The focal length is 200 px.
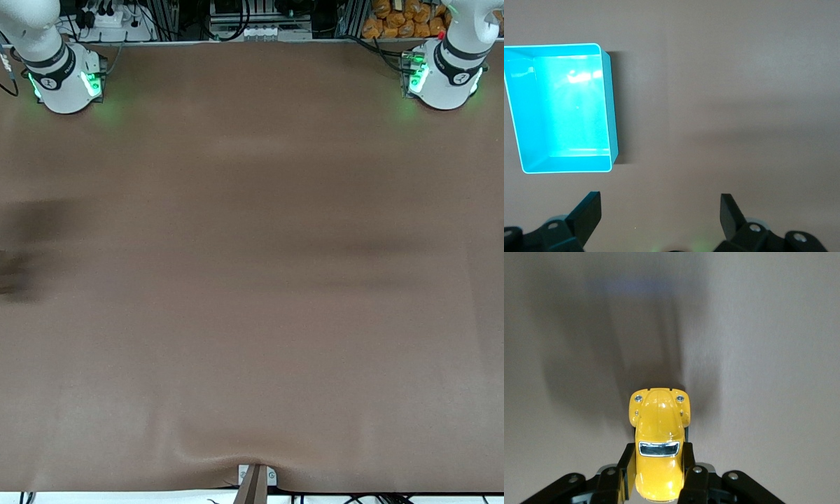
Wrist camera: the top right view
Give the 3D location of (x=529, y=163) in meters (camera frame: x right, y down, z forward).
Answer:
(-0.391, 0.094, 0.547)

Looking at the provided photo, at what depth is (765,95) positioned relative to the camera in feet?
1.934

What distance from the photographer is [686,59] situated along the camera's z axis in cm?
56.9

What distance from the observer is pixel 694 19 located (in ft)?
1.798

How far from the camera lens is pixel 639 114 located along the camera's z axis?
60.2 centimetres

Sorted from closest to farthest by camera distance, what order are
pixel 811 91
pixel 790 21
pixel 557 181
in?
1. pixel 790 21
2. pixel 811 91
3. pixel 557 181

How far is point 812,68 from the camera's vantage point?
0.574 metres

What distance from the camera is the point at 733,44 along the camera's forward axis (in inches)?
22.07

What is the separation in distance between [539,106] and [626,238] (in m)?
0.508

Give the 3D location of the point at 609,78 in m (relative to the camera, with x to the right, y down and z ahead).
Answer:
(-0.176, -0.136, 0.560)

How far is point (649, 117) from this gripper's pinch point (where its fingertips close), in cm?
45.4

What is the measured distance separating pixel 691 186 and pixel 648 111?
0.273m

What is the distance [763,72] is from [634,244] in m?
0.688

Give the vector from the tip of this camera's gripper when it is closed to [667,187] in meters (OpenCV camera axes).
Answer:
(-0.011, 0.128, 0.487)

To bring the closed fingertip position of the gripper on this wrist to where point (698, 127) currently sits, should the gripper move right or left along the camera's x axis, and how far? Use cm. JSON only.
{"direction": "right", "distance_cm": 8.6}

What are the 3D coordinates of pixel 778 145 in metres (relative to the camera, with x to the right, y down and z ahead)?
(0.321, 0.052, 0.621)

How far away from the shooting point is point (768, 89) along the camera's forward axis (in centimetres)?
58.6

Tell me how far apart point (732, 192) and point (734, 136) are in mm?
187

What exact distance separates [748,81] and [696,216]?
0.457 meters

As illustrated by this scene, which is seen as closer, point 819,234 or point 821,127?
point 821,127

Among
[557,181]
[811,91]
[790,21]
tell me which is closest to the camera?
[790,21]

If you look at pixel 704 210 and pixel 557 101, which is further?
pixel 704 210

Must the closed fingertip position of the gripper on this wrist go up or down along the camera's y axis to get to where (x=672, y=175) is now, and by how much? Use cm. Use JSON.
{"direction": "down", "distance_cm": 8.7}

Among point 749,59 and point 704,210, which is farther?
point 704,210

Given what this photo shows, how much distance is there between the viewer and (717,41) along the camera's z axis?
1.834 ft

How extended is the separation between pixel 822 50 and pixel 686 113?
41.8 centimetres

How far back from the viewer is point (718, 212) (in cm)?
66.9
